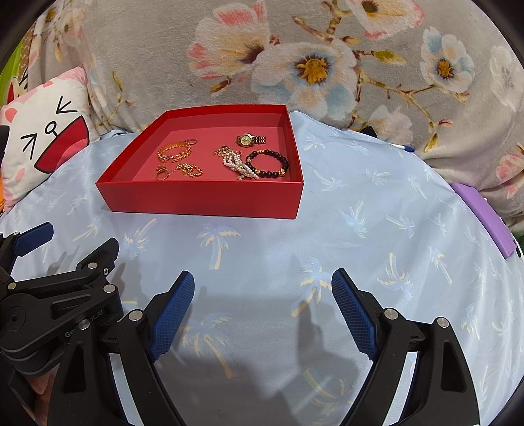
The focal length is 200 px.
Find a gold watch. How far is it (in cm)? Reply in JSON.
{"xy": [246, 139], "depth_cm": 31.1}
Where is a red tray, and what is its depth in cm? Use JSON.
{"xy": [130, 187], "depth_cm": 18.4}
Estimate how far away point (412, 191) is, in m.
0.269
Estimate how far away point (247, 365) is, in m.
0.109
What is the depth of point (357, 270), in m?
0.172
